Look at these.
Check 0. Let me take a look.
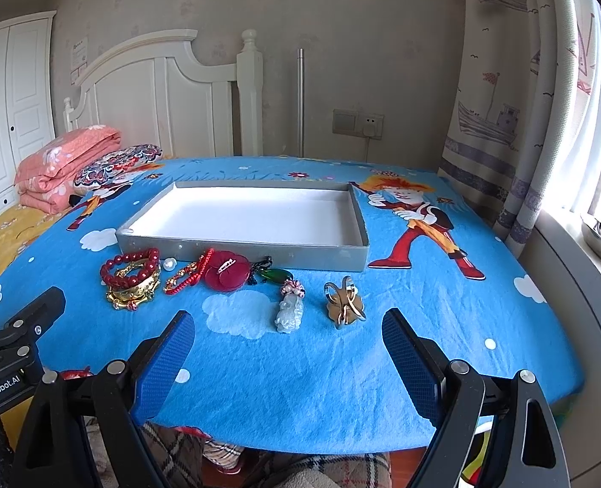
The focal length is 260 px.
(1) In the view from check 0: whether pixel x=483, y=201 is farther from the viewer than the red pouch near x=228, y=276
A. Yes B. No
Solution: A
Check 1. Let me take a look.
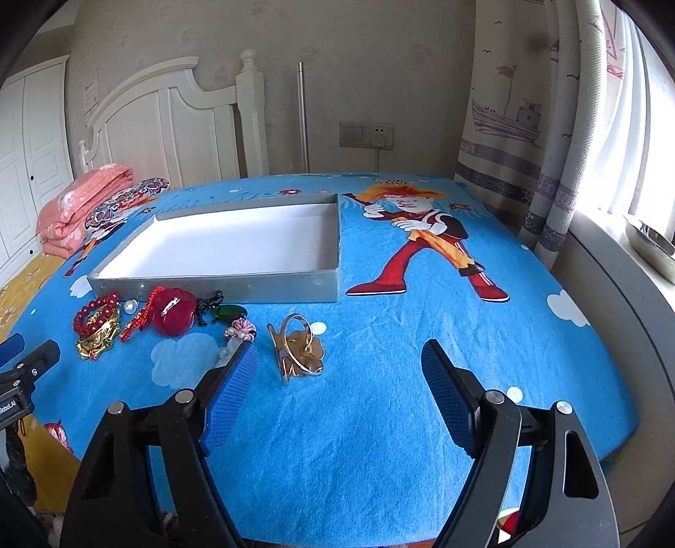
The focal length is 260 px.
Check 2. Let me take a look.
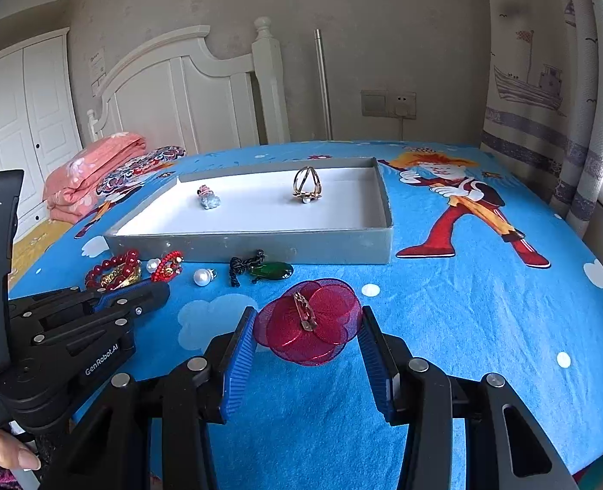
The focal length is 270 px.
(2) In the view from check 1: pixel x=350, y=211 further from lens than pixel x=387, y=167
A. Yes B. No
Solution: B
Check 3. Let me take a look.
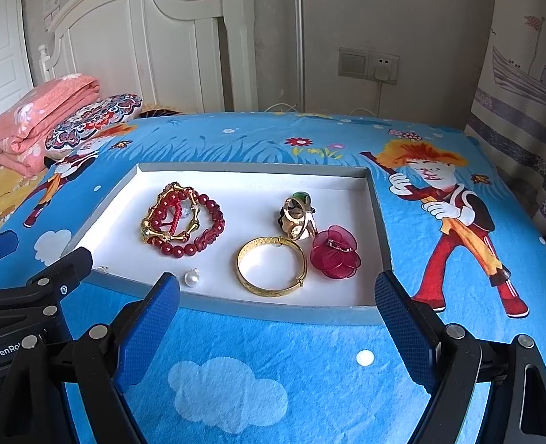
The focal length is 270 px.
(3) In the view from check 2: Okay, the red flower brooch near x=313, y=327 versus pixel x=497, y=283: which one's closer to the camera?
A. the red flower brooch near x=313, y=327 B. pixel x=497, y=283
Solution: A
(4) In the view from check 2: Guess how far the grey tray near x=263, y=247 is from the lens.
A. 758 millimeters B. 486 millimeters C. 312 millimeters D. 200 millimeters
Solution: D
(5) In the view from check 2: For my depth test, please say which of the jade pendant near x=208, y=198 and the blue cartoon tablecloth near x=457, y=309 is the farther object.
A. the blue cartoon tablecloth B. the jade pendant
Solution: B
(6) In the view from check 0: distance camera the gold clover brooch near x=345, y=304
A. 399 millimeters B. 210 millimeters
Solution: B
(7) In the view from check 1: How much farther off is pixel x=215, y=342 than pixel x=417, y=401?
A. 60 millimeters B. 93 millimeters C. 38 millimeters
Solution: C
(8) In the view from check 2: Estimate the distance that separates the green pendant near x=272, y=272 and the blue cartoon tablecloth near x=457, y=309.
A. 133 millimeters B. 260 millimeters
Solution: A
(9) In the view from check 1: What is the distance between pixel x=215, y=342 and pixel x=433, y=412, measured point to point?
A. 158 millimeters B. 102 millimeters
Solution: A
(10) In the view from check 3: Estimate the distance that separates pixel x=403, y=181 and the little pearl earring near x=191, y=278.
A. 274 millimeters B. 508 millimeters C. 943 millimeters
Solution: A
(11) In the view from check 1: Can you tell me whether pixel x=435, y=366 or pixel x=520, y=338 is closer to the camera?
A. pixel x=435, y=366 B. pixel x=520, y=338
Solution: A
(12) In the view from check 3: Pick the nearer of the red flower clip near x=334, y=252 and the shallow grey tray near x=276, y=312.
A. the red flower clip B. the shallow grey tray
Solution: B
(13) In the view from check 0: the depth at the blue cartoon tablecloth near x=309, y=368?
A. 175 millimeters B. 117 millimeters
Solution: A
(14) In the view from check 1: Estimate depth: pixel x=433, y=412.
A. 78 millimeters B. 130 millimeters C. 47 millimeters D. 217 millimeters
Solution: B
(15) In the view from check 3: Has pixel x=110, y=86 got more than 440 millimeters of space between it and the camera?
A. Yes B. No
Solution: A
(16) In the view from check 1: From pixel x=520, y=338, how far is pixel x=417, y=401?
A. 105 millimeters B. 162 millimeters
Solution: A
